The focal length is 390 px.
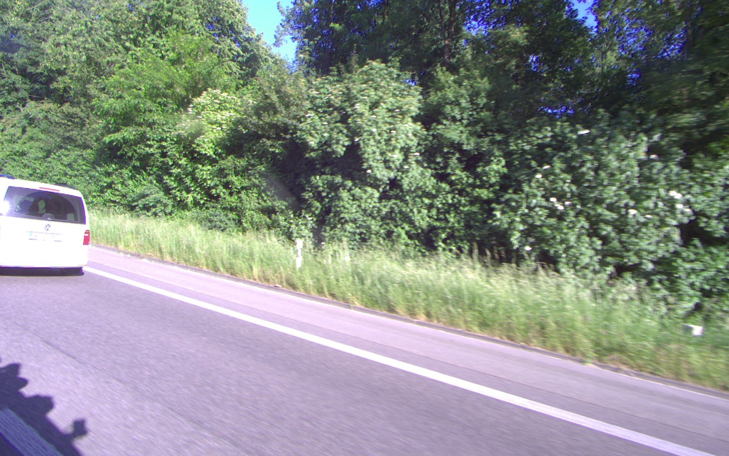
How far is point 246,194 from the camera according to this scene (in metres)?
16.0

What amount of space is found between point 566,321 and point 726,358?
2.25 metres

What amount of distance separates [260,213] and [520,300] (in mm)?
9923

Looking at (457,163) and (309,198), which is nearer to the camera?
(457,163)

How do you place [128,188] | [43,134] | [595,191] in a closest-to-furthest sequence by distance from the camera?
[595,191], [128,188], [43,134]

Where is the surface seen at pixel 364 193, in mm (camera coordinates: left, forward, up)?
(0, 13131, 1094)

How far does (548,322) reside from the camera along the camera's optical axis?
23.6 ft

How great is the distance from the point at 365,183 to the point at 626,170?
717 centimetres

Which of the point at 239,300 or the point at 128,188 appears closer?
the point at 239,300

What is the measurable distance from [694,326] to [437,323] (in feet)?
15.1

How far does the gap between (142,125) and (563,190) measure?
65.1ft

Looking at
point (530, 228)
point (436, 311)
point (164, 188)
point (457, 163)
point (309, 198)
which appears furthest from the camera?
point (164, 188)

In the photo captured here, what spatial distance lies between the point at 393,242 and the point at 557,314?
19.6 ft

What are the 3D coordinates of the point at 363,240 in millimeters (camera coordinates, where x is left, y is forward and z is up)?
(29, 13131, -392)

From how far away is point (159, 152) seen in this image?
1846 centimetres

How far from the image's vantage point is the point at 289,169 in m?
15.2

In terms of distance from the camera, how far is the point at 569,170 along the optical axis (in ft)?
31.7

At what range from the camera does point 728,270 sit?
8.32 metres

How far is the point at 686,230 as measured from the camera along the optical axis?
9421 mm

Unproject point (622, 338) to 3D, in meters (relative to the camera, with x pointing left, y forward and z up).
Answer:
(-4.44, 6.68, -1.84)

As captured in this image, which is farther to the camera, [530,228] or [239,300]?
[530,228]

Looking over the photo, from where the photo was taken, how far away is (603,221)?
9.07 metres

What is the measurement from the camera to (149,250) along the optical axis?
44.5ft
